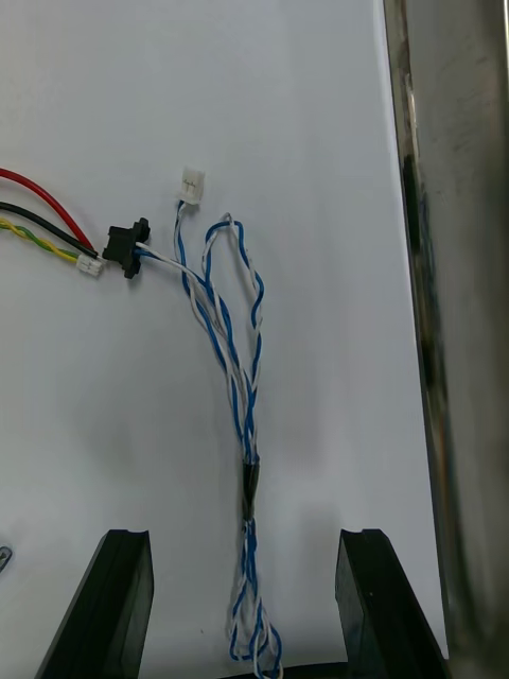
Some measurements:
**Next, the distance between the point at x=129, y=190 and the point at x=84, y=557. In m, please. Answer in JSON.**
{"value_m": 0.112}

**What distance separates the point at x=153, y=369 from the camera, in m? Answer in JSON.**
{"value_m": 0.120}

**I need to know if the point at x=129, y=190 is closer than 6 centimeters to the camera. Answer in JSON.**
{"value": false}

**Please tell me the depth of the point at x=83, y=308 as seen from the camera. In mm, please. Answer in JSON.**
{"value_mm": 116}

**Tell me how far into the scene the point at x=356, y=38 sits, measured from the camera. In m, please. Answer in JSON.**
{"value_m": 0.106}

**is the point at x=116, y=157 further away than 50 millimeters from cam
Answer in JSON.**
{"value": true}

